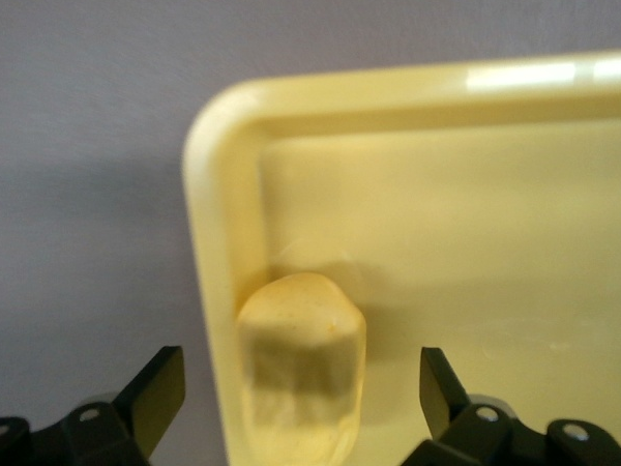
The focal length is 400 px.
- camera range to the potato at pixel (301, 367): 18 centimeters
